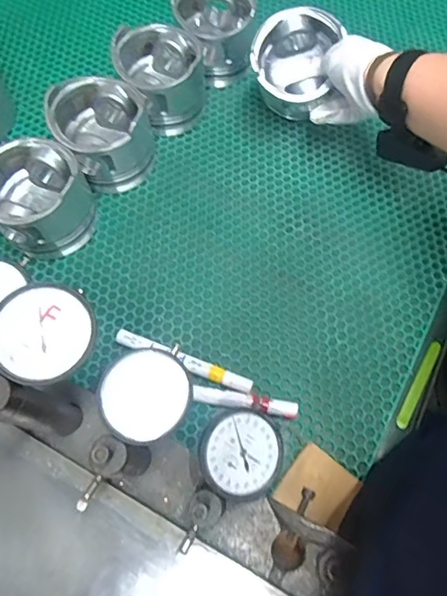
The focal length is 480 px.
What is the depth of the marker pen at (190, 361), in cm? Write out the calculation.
Edge pixels: (116, 334), (252, 389)
Real span across the view ≈ 14.9 cm
Apparent span = sqrt((252 - 116)^2 + (389 - 334)^2) = 147 px
Distance from the camera = focal length * real span / apparent span = 480 * 14.9 / 147 = 48.7 cm
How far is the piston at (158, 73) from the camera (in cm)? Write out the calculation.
Edge pixels: (159, 23), (160, 134)
Real span across the view ≈ 13.8 cm
Apparent span = sqrt((160 - 159)^2 + (134 - 23)^2) = 111 px
Distance from the camera = focal length * real span / apparent span = 480 * 13.8 / 111 = 59.7 cm
